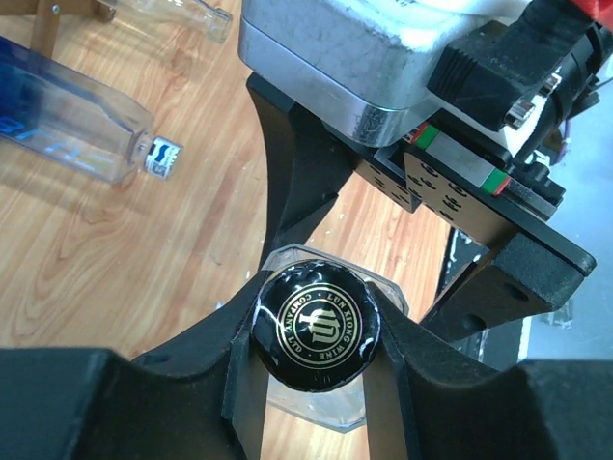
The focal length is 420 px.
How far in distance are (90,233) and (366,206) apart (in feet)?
0.949

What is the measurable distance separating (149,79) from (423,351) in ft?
1.489

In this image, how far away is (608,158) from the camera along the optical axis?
0.634 meters

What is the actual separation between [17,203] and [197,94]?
20.5 centimetres

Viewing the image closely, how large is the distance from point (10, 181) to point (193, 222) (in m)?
0.166

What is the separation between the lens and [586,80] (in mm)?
150

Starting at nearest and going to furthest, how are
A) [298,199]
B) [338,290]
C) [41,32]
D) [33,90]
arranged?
[338,290]
[298,199]
[33,90]
[41,32]

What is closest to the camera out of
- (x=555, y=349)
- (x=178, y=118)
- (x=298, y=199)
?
(x=298, y=199)

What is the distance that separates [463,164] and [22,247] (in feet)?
1.284

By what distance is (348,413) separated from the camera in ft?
0.538

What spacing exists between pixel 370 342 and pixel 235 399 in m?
0.034

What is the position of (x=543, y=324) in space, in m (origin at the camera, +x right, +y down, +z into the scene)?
(0.300, 0.119, 0.514)

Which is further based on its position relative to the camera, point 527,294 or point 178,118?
point 178,118

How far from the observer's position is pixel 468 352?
0.474m

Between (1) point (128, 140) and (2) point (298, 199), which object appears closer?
(2) point (298, 199)

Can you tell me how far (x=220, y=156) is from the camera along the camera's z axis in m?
0.451

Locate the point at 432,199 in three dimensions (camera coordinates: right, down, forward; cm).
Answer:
(4.7, -1.1, 15.3)

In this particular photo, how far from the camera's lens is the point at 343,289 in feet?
0.330

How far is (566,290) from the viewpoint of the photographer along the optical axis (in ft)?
0.374

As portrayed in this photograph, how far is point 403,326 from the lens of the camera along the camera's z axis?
0.321 ft

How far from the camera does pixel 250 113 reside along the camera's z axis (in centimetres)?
47.5

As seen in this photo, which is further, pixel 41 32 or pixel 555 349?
pixel 555 349

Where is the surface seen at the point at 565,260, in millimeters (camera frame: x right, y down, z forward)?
(73, 9, 114)
